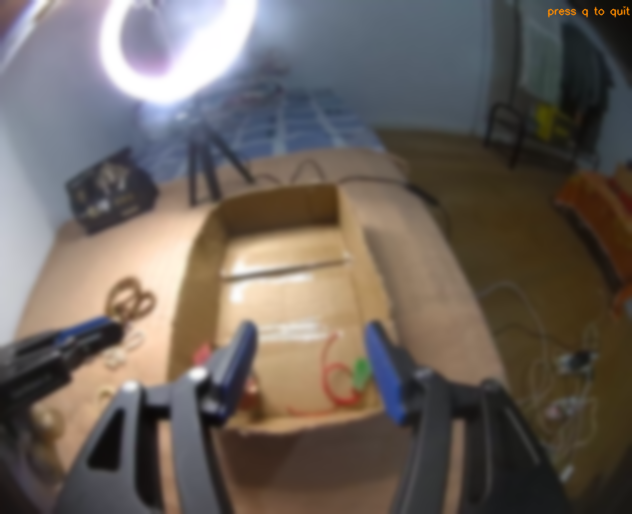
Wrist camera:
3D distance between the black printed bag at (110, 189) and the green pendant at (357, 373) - 57.2 cm
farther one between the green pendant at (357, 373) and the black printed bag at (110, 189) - The black printed bag
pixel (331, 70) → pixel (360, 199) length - 130.9 cm
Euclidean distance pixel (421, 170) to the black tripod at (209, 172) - 106.0 cm
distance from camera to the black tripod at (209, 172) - 33.0 cm
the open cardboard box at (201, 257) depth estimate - 25.3 cm
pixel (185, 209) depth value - 41.4 cm
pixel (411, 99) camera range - 127.2 cm
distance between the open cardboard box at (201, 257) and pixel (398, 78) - 163.8 cm
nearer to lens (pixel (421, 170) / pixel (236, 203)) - Pixel (236, 203)
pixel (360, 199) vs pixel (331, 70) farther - Pixel (331, 70)
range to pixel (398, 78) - 116.0 cm
